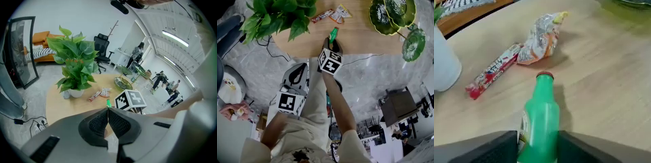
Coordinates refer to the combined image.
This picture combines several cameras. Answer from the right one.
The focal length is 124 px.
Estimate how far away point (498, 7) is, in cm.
123.5
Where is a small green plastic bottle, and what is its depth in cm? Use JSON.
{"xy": [539, 129], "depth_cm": 9.9}
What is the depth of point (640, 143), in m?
0.095
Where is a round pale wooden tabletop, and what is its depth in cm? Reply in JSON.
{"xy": [646, 60], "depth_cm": 14.4}
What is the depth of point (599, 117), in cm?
12.4
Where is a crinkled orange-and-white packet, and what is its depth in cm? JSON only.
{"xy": [541, 42], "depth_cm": 16.4}
